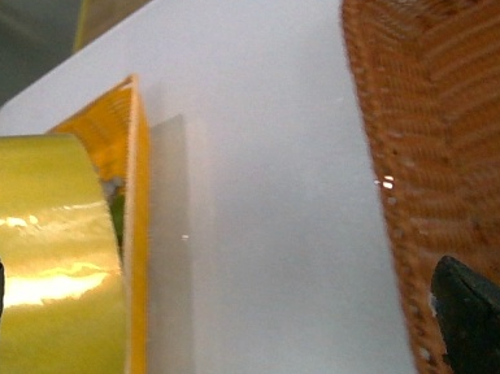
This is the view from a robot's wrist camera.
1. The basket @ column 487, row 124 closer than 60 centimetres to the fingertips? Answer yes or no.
Yes
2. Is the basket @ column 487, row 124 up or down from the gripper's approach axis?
Down
